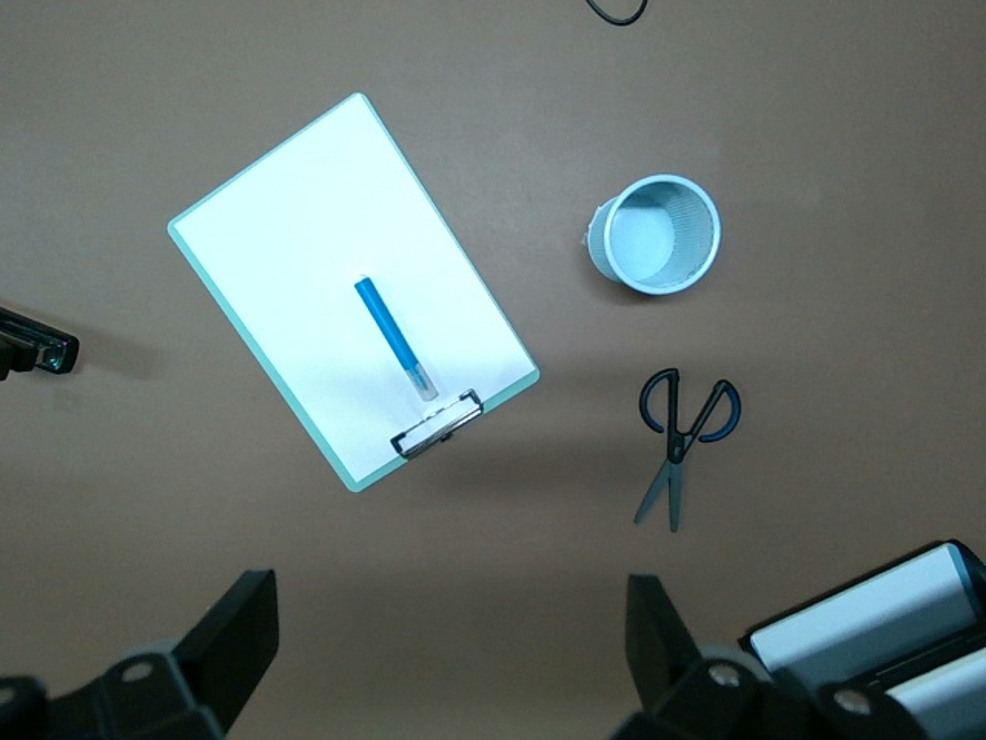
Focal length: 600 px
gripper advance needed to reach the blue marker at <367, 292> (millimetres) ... 393
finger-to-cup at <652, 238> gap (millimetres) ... 450
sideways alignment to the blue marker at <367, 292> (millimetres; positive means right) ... -103
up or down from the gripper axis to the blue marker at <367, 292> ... up
